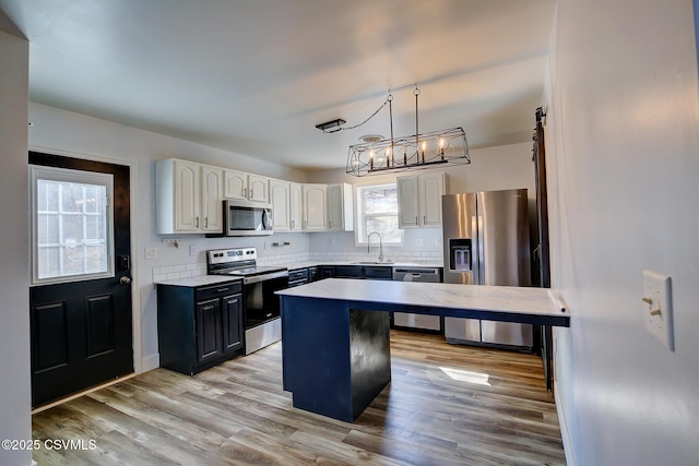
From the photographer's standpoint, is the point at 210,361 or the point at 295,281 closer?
the point at 210,361

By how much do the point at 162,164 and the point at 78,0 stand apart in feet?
6.57

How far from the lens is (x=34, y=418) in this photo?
249 cm

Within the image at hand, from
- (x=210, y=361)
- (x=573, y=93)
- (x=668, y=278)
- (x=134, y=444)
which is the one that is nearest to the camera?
(x=668, y=278)

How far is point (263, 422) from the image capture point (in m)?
2.36

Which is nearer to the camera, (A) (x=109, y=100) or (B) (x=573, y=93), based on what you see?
(B) (x=573, y=93)

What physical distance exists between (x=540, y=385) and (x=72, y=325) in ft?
13.2

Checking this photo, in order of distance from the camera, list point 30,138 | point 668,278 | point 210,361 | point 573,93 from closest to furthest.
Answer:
point 668,278 → point 573,93 → point 30,138 → point 210,361

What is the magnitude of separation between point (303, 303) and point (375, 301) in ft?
2.01

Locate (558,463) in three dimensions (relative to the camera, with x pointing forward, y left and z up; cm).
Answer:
(186, -118, -129)

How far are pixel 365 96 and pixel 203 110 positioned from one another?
1.43 meters

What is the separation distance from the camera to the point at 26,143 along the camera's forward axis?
1875mm

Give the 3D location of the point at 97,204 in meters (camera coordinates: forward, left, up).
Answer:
(3.06, 2.32, 0.26)

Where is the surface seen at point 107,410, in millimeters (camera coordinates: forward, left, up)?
(2578, 1880, -1383)

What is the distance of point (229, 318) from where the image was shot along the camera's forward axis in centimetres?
352

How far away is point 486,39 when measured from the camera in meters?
1.96

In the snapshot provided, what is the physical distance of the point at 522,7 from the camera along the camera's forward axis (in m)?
1.68

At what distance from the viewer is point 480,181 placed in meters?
4.47

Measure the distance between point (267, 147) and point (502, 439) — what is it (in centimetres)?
373

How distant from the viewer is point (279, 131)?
11.6 feet

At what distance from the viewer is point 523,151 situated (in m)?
4.21

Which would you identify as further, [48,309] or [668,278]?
[48,309]

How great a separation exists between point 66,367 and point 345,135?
3358 millimetres
